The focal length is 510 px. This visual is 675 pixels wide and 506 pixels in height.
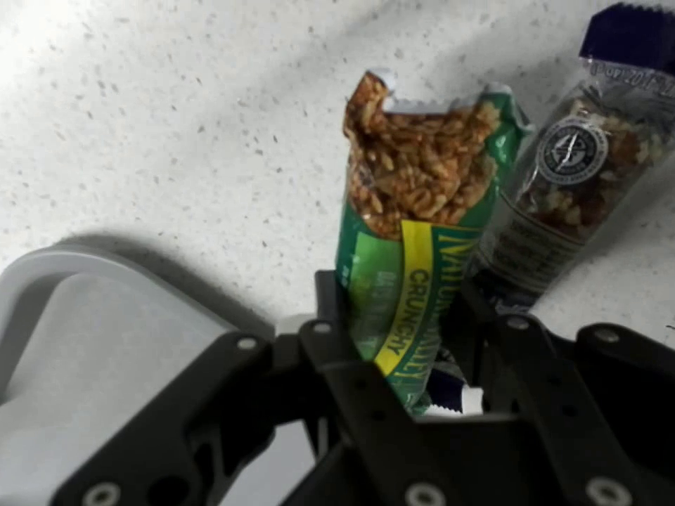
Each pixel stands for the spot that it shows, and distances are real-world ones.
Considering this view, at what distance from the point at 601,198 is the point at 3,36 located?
216 millimetres

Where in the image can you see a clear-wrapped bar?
(574, 182)

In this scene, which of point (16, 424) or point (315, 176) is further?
point (16, 424)

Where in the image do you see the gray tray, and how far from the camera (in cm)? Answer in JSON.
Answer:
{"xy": [54, 365], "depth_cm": 27.0}

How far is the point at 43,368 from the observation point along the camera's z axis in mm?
272

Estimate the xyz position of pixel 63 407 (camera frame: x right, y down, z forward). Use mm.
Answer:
(-159, 90, 287)

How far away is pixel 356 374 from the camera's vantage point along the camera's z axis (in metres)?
0.100

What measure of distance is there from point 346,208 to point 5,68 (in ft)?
0.496

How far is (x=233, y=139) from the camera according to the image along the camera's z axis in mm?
191

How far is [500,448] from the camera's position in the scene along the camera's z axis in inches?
3.54

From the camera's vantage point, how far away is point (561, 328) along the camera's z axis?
0.712 ft

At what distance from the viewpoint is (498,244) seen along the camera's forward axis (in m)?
0.183

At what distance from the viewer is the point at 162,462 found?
0.268 ft

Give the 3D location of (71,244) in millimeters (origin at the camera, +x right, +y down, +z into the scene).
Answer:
(-123, -4, 228)

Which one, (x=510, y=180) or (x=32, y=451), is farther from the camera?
(x=32, y=451)

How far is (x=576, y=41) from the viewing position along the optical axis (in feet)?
0.536

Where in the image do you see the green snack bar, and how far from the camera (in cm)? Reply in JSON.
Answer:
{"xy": [423, 204], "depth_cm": 12.7}

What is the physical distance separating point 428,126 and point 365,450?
0.074m

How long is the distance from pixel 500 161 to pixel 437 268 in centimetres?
3.2

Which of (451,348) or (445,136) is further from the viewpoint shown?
(451,348)
